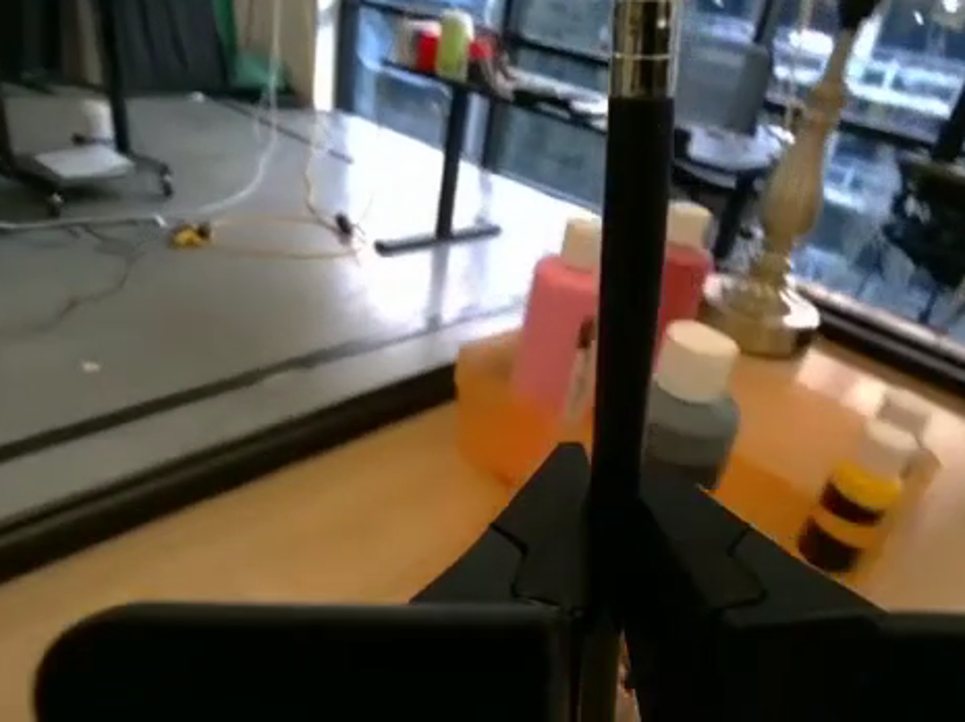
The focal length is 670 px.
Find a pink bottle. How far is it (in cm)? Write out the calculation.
Position in the image: (555, 347)
Endpoints: (541, 407), (583, 219)
Apparent size = √((583 - 541)² + (407 - 219)²) = 193 px
Physical size ≈ 10.7 cm
Distance = focal length · physical size / apparent size = 670 · 10.7 / 193 = 37.1 cm
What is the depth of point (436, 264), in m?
2.996
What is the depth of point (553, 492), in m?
0.085
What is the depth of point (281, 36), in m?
4.776
